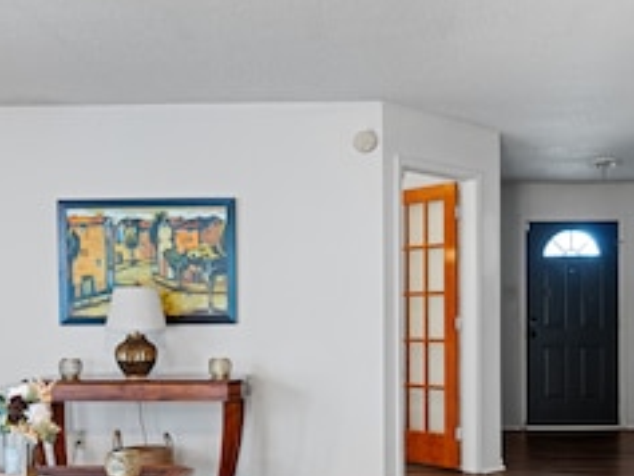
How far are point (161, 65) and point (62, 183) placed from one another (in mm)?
1325

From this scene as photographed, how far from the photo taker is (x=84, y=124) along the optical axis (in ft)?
18.6

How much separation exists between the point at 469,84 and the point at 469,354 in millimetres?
1989

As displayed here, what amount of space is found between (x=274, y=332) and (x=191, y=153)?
1.27 meters

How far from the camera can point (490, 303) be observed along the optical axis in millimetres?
6153

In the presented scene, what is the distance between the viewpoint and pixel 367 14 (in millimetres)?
3922

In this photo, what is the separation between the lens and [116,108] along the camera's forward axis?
5660 millimetres

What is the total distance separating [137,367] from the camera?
204 inches

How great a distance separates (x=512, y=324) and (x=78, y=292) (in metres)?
4.55

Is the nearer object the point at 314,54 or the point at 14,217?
the point at 314,54

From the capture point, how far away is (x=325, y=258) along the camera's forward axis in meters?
5.52

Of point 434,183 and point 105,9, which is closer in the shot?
point 105,9

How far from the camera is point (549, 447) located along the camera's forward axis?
7246 millimetres

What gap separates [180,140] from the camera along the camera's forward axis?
5636 millimetres

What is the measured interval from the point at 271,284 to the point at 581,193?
14.4ft

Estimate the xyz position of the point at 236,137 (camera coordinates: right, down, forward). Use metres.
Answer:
(-0.51, -0.63, 5.62)

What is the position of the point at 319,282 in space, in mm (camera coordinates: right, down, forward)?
(21, 293, 5512)

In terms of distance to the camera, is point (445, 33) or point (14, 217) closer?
point (445, 33)

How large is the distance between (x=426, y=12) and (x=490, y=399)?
10.5 feet

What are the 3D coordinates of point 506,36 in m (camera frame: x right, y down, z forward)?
(0.91, -0.95, 4.19)

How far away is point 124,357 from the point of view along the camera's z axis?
5173 millimetres
